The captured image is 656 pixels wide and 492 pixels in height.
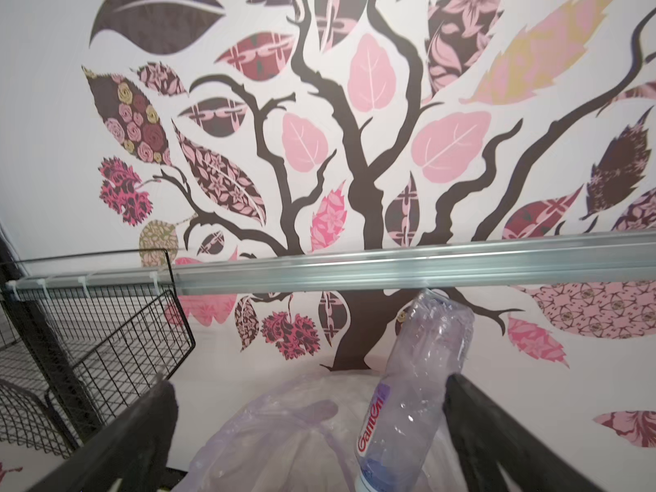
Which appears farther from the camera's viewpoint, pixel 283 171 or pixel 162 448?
pixel 283 171

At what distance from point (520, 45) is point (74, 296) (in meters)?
0.591

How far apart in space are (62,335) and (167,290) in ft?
1.146

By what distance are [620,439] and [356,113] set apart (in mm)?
451

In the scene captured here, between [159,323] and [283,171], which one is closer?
[283,171]

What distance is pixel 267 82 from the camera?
26.0 cm

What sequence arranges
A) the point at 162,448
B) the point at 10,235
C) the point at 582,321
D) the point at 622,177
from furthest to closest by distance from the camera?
1. the point at 10,235
2. the point at 582,321
3. the point at 622,177
4. the point at 162,448

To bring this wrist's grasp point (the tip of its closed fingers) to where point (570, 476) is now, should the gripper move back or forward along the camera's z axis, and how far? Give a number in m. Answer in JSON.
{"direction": "back", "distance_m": 0.036}

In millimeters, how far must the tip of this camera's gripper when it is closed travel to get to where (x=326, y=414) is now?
270

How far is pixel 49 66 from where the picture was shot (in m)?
0.295

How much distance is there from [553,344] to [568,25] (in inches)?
11.04

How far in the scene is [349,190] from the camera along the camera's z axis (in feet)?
0.948

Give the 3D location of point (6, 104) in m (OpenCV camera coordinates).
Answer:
(-0.424, -0.175, 0.326)

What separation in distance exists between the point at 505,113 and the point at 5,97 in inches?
22.82

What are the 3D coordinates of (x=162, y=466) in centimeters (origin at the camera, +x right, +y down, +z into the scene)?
(-5.2, 6.5, 8.6)

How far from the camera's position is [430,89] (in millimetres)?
239

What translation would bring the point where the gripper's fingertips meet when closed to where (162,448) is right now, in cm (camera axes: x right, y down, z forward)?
(-4.4, 1.3, -1.0)

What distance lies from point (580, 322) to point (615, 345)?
4.1cm

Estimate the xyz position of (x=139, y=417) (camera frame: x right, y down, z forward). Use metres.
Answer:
(-0.053, 0.045, 0.075)

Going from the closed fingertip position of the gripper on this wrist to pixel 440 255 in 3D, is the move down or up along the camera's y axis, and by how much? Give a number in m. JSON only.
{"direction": "up", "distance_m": 0.039}

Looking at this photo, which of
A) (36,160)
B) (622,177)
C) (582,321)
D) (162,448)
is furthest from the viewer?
(36,160)

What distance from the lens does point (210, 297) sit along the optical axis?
0.392 meters

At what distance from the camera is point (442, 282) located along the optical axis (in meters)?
0.269

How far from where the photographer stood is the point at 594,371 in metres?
0.322

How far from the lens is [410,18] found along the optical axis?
22.1 cm

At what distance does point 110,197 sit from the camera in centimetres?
35.2
